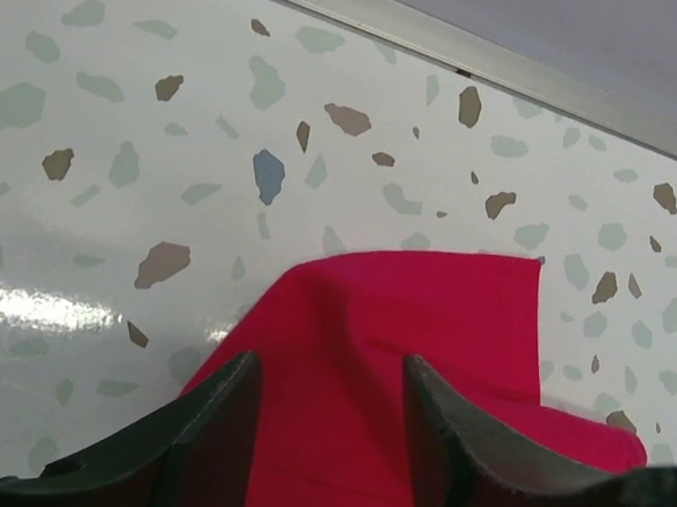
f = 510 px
Q: What is the distance between the camera and the spot at pixel [316, 406]?
A. 66 centimeters B. 20 centimeters C. 36 centimeters D. 121 centimeters
A: B. 20 centimeters
Q: is the spot at pixel [600, 83] more distant from the lens than the spot at pixel [262, 51]
A. Yes B. No
A: A. Yes
Q: The spot at pixel [639, 129] is less than 10 centimeters from camera, true?
A. Yes B. No
A: B. No
Q: the depth at the spot at pixel [108, 177]?
A. 87 centimeters B. 40 centimeters C. 9 centimeters D. 19 centimeters
A: D. 19 centimeters
Q: depth check: the spot at pixel [276, 57] vs the spot at pixel [107, 426], which is farther
A. the spot at pixel [107, 426] B. the spot at pixel [276, 57]
A: B. the spot at pixel [276, 57]
